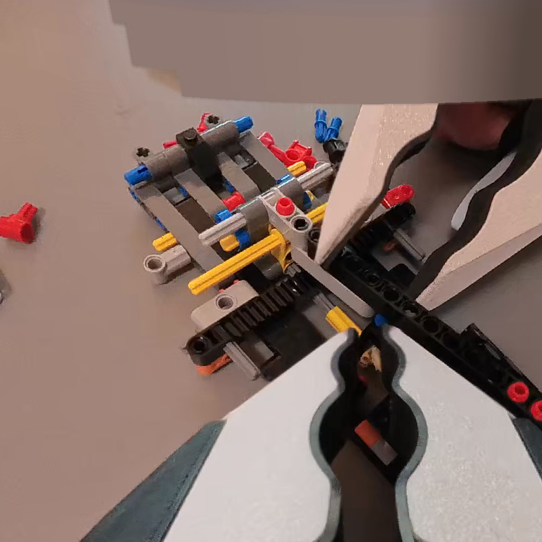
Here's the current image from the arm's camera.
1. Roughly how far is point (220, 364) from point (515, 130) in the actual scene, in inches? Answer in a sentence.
Going straight from point (220, 364) to point (515, 130) covers 6.0 in.
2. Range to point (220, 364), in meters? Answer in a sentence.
Measured from the camera, point (220, 364) is 0.167 m away.
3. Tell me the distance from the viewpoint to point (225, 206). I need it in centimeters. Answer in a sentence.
In this image, the depth of point (225, 206) is roughly 20.3 cm.
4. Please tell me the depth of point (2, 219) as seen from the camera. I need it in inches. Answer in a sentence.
Relative to the camera, point (2, 219) sits at a depth of 7.7 in.
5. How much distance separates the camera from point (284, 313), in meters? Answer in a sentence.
Point (284, 313) is at a depth of 0.174 m.
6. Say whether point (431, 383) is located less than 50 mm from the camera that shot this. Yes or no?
No.
